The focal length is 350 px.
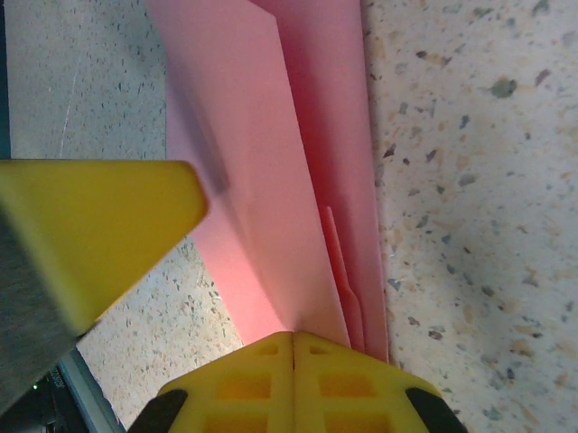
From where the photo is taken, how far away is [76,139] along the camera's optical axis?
240mm

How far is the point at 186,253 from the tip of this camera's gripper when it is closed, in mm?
67

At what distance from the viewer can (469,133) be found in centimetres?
6.3

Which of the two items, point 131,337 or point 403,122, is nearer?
point 403,122

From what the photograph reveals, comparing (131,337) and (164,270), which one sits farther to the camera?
(131,337)

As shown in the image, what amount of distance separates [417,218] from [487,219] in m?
0.013

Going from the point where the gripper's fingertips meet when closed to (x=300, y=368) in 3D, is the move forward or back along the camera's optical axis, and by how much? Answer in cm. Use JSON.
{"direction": "back", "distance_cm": 2.2}

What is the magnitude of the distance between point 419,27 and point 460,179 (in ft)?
0.102

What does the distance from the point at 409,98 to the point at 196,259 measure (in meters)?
0.096

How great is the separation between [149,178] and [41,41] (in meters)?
0.315

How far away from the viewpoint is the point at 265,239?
0.311 ft

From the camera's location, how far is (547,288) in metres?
0.056

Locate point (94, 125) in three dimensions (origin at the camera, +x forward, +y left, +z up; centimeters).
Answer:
(21.0, 11.7, 5.7)

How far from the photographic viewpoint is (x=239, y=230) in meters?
0.102

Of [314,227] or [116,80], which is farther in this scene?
[116,80]

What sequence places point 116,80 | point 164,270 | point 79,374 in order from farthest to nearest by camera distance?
point 79,374 > point 116,80 > point 164,270

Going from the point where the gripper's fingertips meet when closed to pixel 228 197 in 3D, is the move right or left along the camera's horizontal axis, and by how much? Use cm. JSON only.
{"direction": "left", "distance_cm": 2.0}

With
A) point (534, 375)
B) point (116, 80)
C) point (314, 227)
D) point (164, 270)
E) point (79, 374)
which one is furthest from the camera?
point (79, 374)

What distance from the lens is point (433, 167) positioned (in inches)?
2.69

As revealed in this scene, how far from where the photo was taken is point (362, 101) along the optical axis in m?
0.075

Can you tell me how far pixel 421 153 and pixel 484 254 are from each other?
0.88 inches

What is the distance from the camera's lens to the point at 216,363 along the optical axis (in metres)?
0.074

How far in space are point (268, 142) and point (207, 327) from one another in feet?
0.257

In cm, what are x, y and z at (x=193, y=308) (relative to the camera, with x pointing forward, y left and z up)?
(13.9, 3.8, -3.5)

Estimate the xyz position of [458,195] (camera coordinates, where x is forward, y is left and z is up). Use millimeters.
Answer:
(65, -31, 5)

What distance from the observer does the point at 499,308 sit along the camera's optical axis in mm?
62

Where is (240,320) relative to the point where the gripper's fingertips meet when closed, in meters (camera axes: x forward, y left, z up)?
(0.019, 0.017, 0.003)
